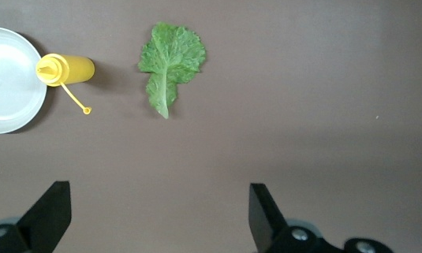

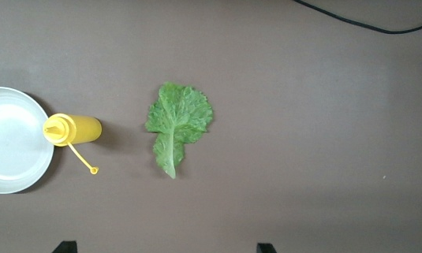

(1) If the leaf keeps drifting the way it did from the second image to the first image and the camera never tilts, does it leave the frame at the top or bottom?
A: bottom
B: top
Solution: B
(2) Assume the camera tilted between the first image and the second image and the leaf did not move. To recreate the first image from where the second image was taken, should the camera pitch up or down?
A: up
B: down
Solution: B
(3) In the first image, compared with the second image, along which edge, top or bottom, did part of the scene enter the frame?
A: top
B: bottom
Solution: B
